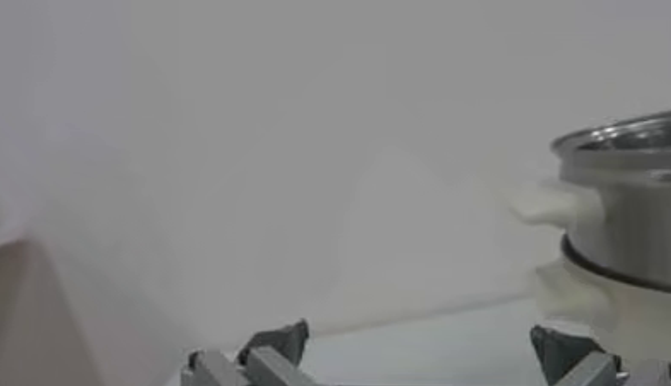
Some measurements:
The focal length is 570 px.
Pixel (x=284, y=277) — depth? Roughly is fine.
71 centimeters
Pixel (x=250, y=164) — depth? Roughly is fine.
70 centimeters
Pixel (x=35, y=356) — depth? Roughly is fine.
77 centimeters
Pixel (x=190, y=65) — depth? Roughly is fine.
69 centimeters
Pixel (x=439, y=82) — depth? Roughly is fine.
66 centimeters
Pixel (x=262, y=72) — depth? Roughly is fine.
68 centimeters
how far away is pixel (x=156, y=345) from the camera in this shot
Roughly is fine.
74 centimeters
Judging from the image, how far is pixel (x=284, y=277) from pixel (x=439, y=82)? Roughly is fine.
30 centimeters
